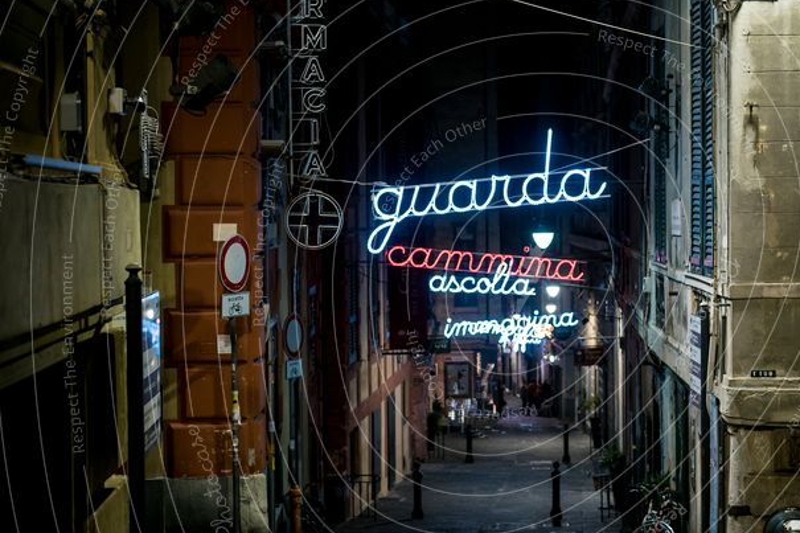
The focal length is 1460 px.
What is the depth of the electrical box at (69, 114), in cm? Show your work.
Opposite edges: (71, 92), (70, 132)
Physical size ≈ 28.9 cm
Size in pixels = sqrt((71 - 70)^2 + (132 - 92)^2) = 40 px
Depth = focal length * physical size / size in pixels = 1460 * 28.9 / 40 = 1054.8 cm
